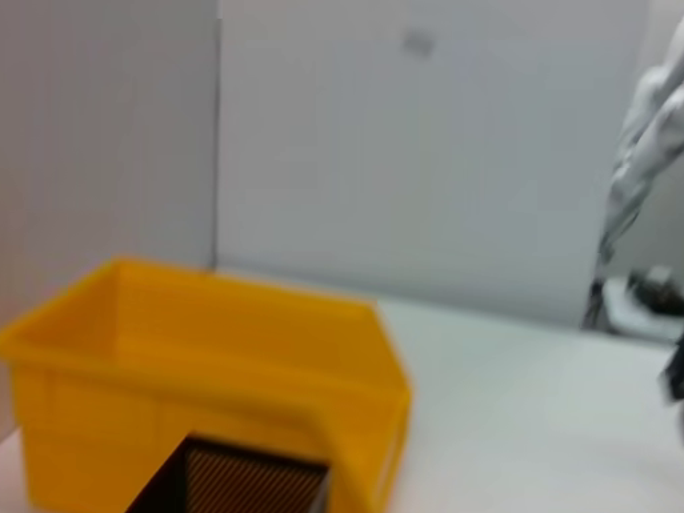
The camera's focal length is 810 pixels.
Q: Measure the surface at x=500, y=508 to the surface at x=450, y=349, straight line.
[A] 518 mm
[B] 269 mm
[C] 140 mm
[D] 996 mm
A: [B]
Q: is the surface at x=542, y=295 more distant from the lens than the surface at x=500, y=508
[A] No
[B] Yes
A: [B]
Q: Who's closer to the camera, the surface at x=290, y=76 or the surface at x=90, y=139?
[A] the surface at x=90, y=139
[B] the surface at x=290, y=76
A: [A]
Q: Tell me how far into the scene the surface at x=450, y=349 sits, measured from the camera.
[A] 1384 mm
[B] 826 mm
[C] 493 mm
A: [B]
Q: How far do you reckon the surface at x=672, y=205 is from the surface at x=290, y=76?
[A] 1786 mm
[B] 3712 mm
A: [A]
